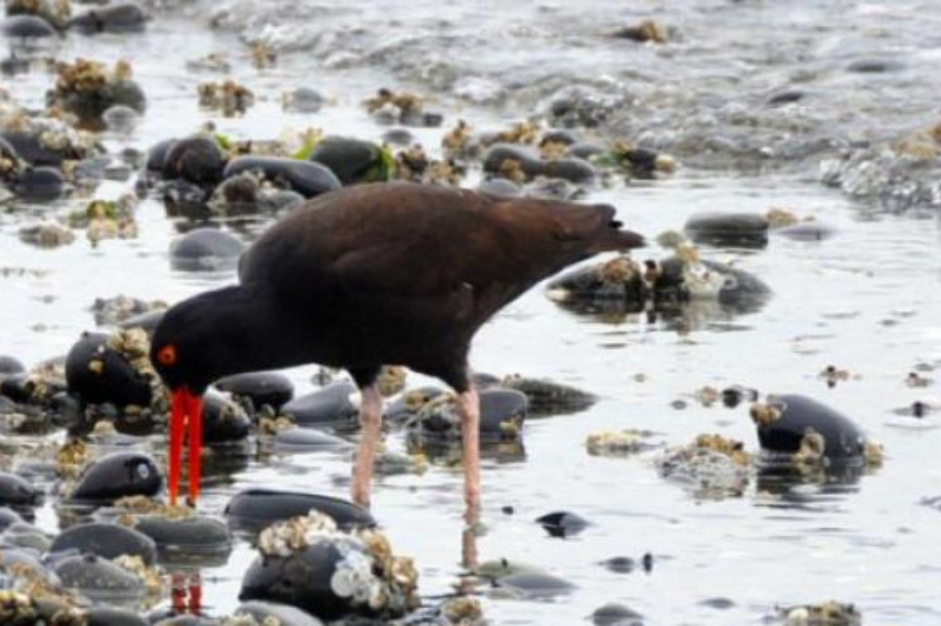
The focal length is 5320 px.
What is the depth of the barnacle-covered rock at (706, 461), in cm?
1843.7
